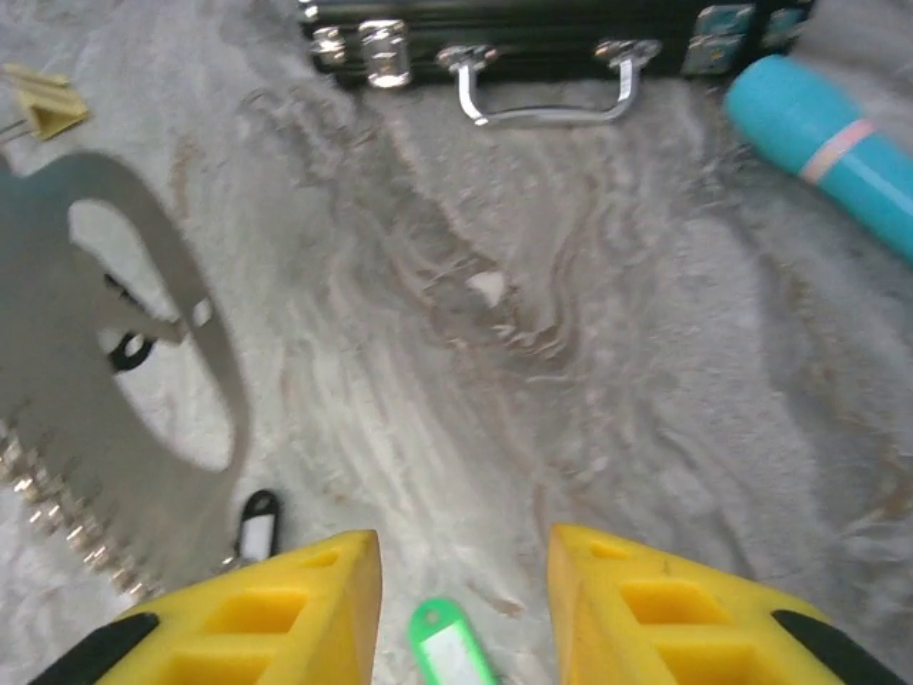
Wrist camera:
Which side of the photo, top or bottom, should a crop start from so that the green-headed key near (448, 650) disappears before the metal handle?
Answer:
Bottom.
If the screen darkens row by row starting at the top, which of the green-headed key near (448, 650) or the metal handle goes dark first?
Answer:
The metal handle.
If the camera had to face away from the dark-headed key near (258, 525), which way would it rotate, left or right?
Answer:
Right.
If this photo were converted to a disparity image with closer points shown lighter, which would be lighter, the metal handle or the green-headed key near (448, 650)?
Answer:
The green-headed key.
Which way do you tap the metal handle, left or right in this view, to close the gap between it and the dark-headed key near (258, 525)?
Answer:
Left.
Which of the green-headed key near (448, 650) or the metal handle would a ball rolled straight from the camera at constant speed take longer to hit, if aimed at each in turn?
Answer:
The metal handle.
